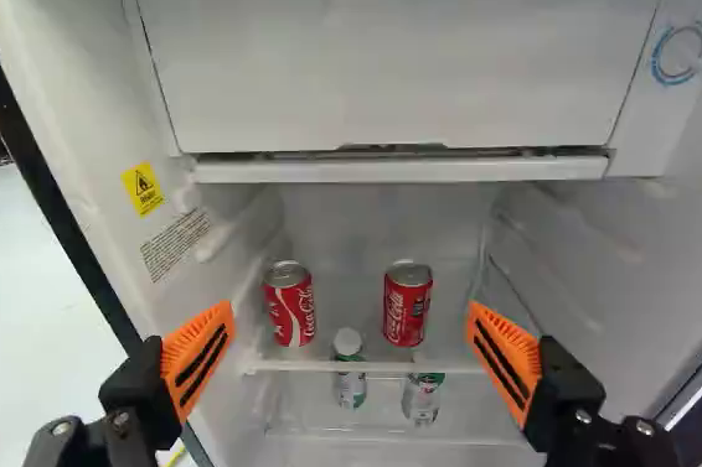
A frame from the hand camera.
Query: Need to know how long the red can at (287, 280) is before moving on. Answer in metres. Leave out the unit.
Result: 0.111
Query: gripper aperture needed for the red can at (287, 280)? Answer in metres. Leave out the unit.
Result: 0.053
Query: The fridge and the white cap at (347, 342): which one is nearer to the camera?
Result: fridge
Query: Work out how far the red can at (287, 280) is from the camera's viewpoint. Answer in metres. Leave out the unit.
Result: 0.346
